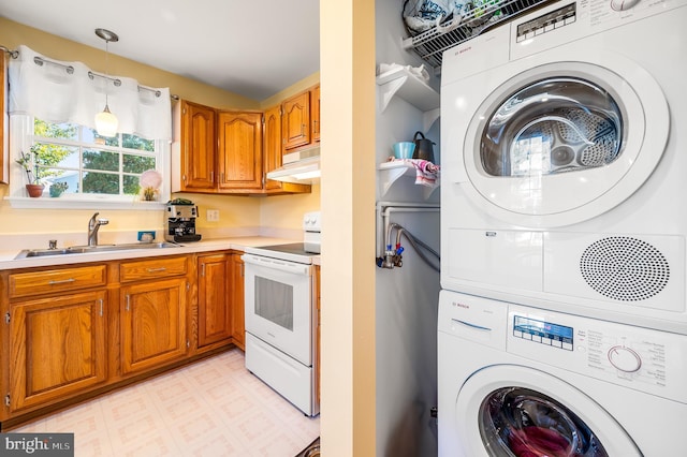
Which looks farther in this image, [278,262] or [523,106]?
[278,262]

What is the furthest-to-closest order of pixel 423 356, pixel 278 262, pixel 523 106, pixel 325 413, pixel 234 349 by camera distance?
pixel 234 349, pixel 278 262, pixel 423 356, pixel 325 413, pixel 523 106

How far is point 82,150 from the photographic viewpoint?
7.27ft

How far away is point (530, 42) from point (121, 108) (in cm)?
277

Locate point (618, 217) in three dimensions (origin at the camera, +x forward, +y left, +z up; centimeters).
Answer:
(69, -68, 3)

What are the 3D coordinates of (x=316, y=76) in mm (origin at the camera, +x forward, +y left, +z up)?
(2621, 257, 1426)

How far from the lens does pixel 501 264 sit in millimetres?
862

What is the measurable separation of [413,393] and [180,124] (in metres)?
2.68

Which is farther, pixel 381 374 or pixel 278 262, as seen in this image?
pixel 278 262

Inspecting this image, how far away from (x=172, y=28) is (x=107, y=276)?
5.78 ft

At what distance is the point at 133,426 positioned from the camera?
155cm

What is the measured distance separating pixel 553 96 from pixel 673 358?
714 mm

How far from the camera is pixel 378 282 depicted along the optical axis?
1077 mm

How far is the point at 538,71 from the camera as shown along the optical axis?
2.61 ft

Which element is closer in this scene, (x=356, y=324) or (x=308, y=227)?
(x=356, y=324)

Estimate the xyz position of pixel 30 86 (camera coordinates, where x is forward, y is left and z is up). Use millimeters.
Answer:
(1854, 2079, 945)

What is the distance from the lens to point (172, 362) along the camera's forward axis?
2.08m

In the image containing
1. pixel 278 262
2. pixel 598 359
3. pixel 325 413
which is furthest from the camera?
pixel 278 262

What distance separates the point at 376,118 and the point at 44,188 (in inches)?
97.2

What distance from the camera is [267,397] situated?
1.83 meters

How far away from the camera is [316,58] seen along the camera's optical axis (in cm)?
240

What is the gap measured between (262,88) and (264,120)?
47 cm

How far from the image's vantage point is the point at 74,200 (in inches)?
82.5
